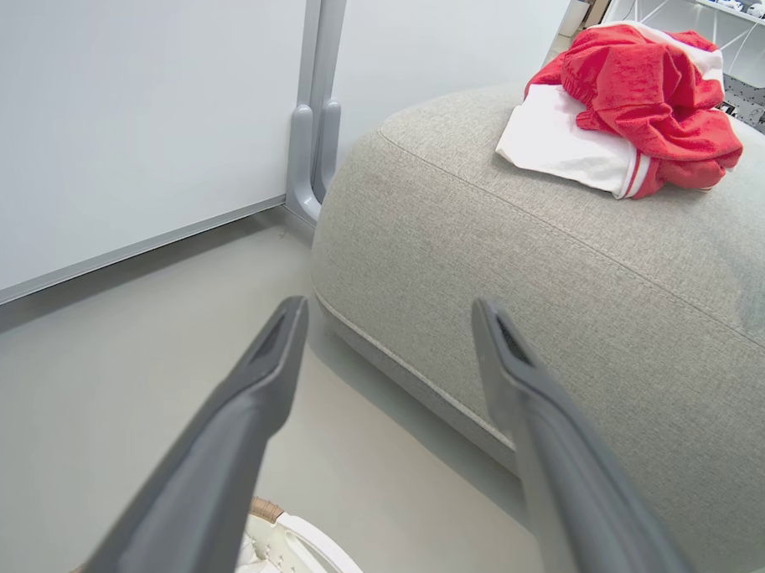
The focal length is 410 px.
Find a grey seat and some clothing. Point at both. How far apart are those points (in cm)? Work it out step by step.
Grey seat: at (681, 294), depth ≈ 30.9 cm
Clothing: at (636, 80), depth ≈ 31.6 cm
Offset across the image ≈ 17.2 cm
Depth offset = 31.6 − 30.9 = 0.7 cm
Distance = √(offset across the image² + depth offset²) = √(17.2² + 0.7²) = 17.2 cm
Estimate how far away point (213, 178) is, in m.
0.599
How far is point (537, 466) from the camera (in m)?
0.072
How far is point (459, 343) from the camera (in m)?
0.404
